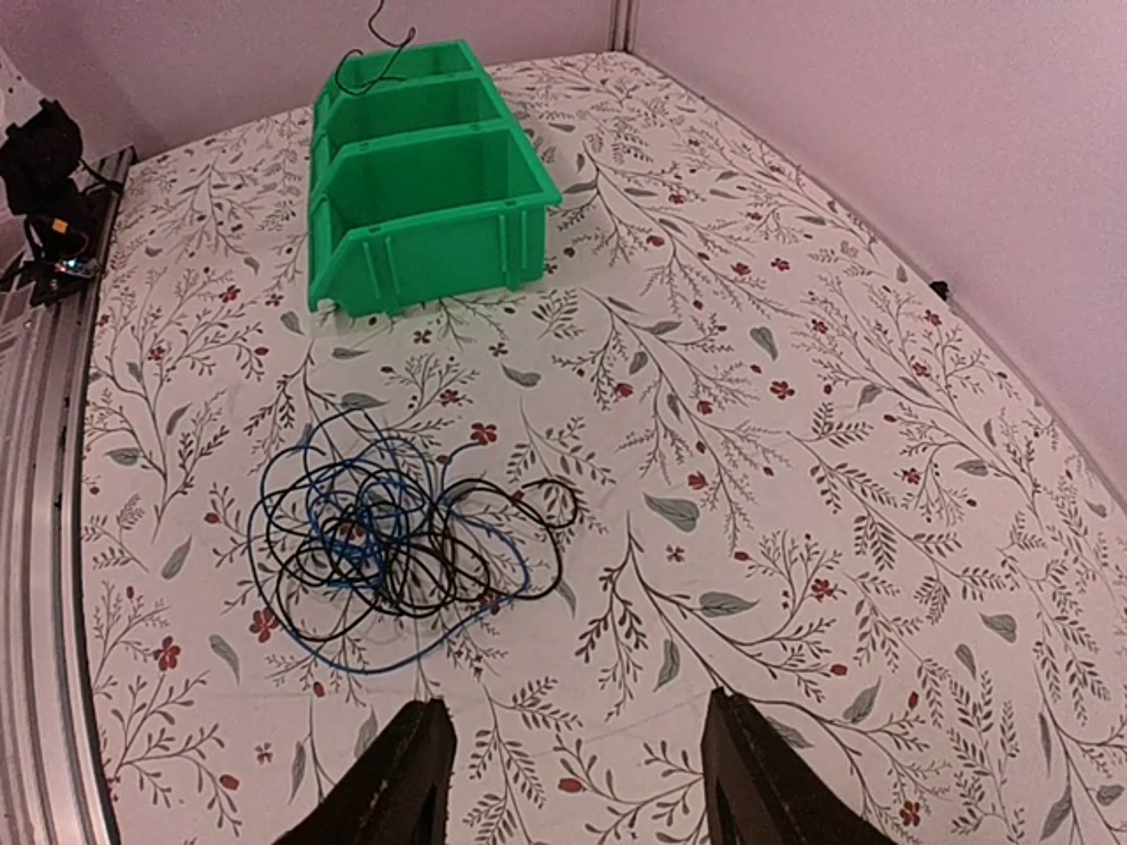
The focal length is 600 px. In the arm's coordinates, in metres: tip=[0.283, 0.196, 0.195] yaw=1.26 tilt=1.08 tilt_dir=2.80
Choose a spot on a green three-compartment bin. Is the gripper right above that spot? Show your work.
Green three-compartment bin: at (432, 192)
Where the gripper would land: (548, 776)
Gap right in the picture ~ -0.097 m
Gap up in the picture ~ 0.406 m
Picture right, in the arm's axes = (cos(yaw), sin(yaw)) = (cos(1.26), sin(1.26)) = (0.306, 0.952)
Picture up, in the arm's axes = (-sin(yaw), cos(yaw)) = (-0.952, 0.306)
Move = gap right * picture right + gap up * picture up = -0.097 * (0.306, 0.952) + 0.406 * (-0.952, 0.306) = (-0.416, 0.032) m
Goal = tip + move = (0.283, 0.196) + (-0.416, 0.032) = (-0.133, 0.228) m
Length of the move = sqrt((-0.416)**2 + 0.032**2) = 0.417 m
Lined up (within 0.02 m)? 0.417 >= 0.02, so no
